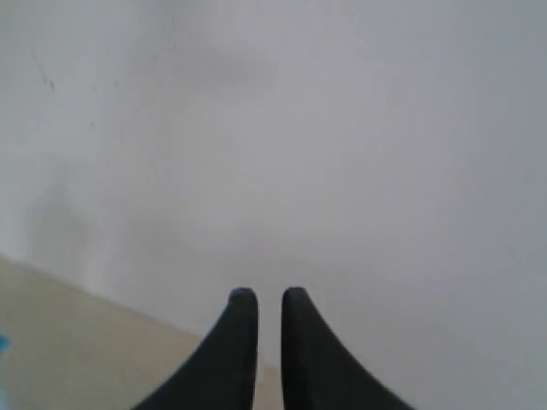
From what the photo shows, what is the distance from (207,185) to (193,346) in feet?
0.830

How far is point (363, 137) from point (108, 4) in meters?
0.301

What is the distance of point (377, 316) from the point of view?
1.893 ft

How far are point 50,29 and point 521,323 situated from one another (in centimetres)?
61.6

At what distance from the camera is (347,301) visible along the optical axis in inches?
22.80

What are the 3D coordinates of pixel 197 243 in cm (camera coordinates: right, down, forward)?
(-9.8, 4.9, 60.6)

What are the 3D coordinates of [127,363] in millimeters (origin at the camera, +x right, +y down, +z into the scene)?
(-190, 206, 623)

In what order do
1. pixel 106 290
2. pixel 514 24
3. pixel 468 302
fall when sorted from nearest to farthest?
1. pixel 514 24
2. pixel 468 302
3. pixel 106 290

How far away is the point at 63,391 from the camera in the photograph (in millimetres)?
567

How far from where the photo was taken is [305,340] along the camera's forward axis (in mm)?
86

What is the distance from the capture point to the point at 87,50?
527mm

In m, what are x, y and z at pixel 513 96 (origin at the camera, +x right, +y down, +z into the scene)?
(0.214, -0.097, 0.420)

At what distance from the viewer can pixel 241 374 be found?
7.7 centimetres

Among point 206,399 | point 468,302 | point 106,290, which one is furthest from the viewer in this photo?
point 106,290

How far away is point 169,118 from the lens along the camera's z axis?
0.534 metres

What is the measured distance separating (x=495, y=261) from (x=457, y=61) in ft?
0.700

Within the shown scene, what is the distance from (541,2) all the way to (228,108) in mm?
302

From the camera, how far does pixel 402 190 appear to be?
49.0cm

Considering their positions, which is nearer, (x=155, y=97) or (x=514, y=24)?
(x=514, y=24)

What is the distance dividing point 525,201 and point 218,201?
1.080 ft

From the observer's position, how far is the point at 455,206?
0.482 meters

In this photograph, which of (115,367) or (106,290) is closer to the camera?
(115,367)
